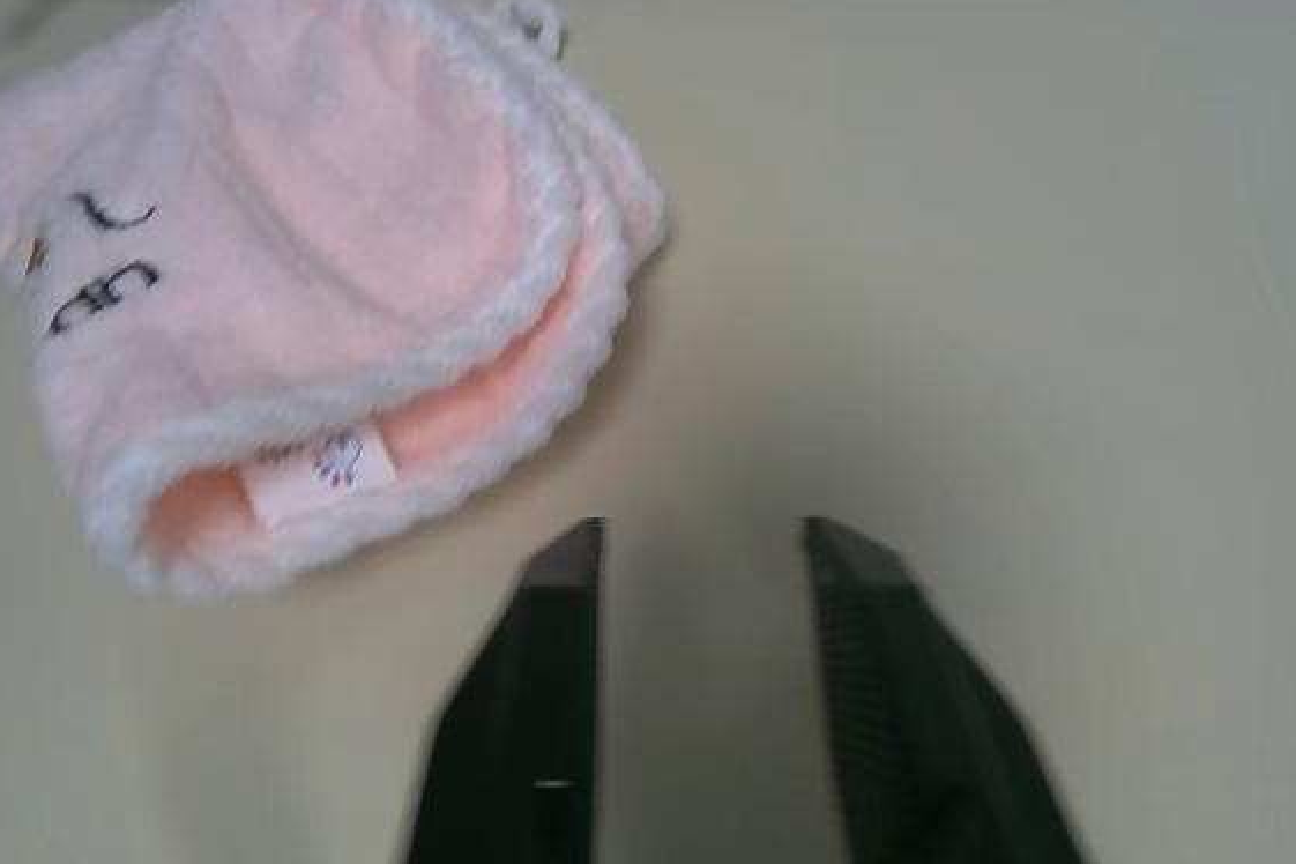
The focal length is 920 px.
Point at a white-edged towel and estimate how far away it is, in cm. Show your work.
Location: (299, 289)
Edge pixels: (38, 401), (583, 88)
Span in pixels = √((583 − 38)² + (401 − 88)²) = 628 px
Physical span ≈ 12.7 cm
Depth = focal length × physical span ÷ span in pixels = 920 × 12.7 ÷ 628 = 18.6 cm
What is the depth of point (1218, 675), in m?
0.138
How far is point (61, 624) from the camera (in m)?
0.196
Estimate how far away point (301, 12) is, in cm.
22.1
